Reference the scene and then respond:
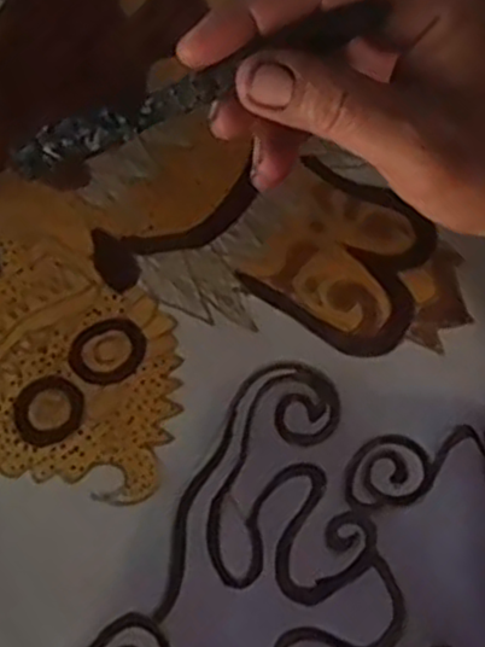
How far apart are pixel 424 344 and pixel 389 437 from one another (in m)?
0.04

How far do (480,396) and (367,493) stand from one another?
0.07 metres

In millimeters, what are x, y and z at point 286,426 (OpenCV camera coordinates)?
(18, 40, 336)

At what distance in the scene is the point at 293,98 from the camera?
0.851ft

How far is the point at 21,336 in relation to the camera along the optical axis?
0.33 metres

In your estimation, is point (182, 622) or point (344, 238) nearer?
point (182, 622)

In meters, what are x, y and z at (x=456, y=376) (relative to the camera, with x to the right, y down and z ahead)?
(0.091, 0.022, 0.354)

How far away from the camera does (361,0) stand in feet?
0.85

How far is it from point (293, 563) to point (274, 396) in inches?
2.45

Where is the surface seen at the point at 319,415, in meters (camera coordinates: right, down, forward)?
(0.031, 0.036, 0.339)

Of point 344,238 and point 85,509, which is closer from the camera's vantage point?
point 85,509

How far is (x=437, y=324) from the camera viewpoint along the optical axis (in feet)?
1.16

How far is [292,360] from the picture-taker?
0.34 m

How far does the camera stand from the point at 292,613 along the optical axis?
0.32m

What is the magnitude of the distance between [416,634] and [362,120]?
19.1 centimetres

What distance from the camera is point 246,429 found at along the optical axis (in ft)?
1.10

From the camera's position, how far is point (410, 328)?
353mm

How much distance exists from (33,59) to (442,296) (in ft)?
0.67

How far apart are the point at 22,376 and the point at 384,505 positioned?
0.15 metres

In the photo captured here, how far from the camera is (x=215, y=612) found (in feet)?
1.03

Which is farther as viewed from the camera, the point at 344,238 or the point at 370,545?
the point at 344,238
